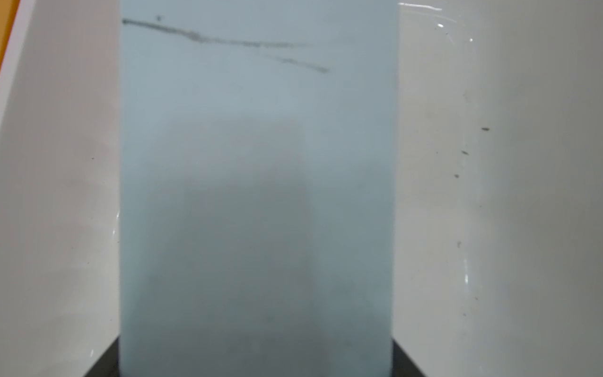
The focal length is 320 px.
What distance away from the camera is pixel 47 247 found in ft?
0.45

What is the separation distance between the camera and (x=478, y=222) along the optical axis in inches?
7.41

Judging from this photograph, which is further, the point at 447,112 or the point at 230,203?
the point at 447,112

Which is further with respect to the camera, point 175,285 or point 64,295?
point 64,295

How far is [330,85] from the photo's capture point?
68 mm

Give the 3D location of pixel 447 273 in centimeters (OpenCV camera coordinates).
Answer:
(7.6, 4.1, 18.5)

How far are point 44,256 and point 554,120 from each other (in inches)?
9.65

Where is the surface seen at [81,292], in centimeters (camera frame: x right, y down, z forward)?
(-11.8, 5.2, 15.9)

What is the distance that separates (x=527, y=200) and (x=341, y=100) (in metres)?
0.15

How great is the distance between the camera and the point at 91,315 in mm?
163

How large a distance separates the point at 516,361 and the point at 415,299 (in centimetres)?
4.9

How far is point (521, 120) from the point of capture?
18.0 cm

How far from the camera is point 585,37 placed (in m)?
0.15

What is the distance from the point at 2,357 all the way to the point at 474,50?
10.88 inches

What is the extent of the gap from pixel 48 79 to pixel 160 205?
115mm

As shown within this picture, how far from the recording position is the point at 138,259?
2.52 inches

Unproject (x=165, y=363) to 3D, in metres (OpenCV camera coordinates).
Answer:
(-0.029, 0.034, 0.065)

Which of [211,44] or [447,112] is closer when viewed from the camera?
[211,44]

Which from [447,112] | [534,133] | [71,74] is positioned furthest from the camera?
[447,112]

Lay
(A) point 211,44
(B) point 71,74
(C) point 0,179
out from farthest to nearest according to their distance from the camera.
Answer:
(B) point 71,74, (C) point 0,179, (A) point 211,44

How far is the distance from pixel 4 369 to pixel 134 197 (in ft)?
0.43

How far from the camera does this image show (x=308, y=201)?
0.226ft

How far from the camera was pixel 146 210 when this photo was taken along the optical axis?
64 mm
